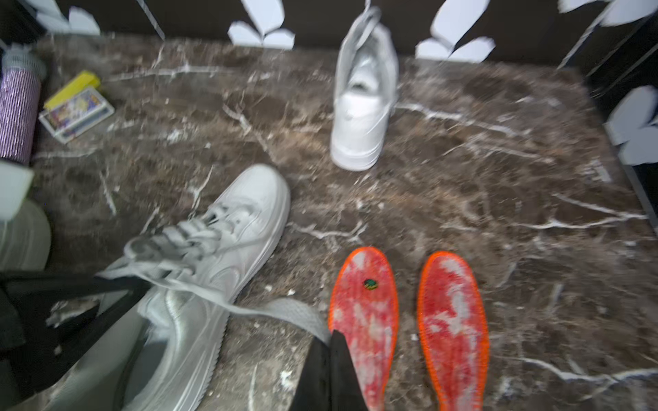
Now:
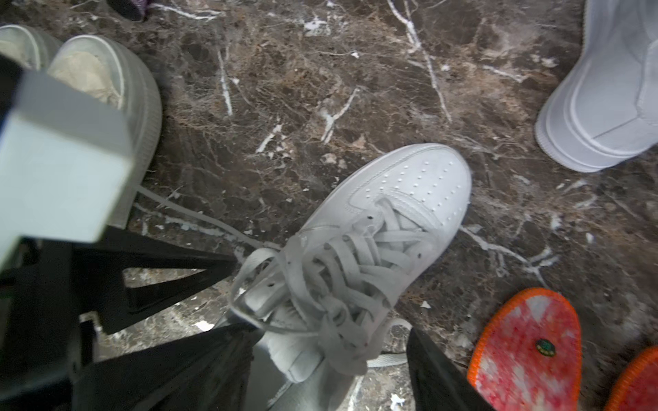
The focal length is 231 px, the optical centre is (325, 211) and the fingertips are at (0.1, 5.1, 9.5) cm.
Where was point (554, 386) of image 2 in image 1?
[380, 306]
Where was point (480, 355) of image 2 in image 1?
[332, 309]
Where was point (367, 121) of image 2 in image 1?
[224, 185]
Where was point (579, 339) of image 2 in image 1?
[389, 269]
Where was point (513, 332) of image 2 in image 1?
[348, 283]
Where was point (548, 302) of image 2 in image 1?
[365, 254]
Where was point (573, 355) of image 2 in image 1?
[388, 281]
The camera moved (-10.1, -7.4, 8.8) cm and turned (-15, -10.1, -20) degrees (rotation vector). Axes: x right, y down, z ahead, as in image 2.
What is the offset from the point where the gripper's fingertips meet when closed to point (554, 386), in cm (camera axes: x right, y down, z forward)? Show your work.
Same point in image 1: (380, 306)
Lens distortion: small
Corrected for the turn = (380, 306) rotated by (15, 10.1, 20) degrees = (393, 264)
Disparity in x = 393 - 554 = -161 px
Pixels from centre = 393 - 325 = 68 px
Depth = (focal length · move right - pixels from centre · move ahead) / disparity = (231 · (-10.1) - 68 · 8.8) / (-161) = (-2333.1 - 598.4) / (-161) = -2931.5 / (-161) = 18.2 cm
Right of the camera ≈ 18.2 cm
Down from the camera ≈ 12.9 cm
From the fingertips = (right, down, depth) - fingertips = (18.2, 12.9, 18.2) - (0.1, 5.1, 9.5) = (18.1, 7.8, 8.7) cm
Between the fingers? no
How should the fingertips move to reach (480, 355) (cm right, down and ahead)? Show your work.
Same point in image 1: (332, 309)
Lens distortion: small
Corrected for the turn = (332, 309) rotated by (15, 10.1, 20) degrees = (349, 249)
Disparity in x = 349 - 480 = -131 px
Pixels from centre = 349 - 325 = 24 px
Depth = (focal length · move right - pixels from centre · move ahead) / disparity = (231 · (-10.1) - 24 · 8.8) / (-131) = (-2333.1 - 211.2) / (-131) = -2544.3 / (-131) = 19.4 cm
Right of the camera ≈ 13.1 cm
Down from the camera ≈ 11.3 cm
From the fingertips = (right, down, depth) - fingertips = (13.1, 11.3, 19.4) - (0.1, 5.1, 9.5) = (13.0, 6.2, 9.9) cm
Between the fingers? no
